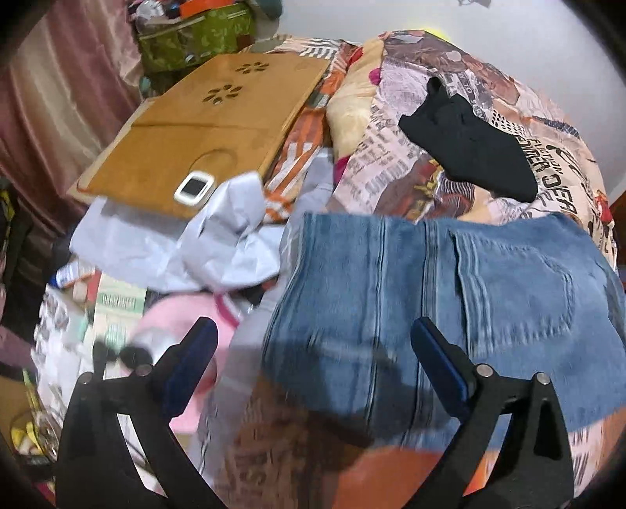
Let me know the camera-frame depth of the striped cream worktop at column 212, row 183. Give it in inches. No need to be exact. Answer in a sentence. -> I can't spot any striped cream worktop.
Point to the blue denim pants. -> column 449, row 297
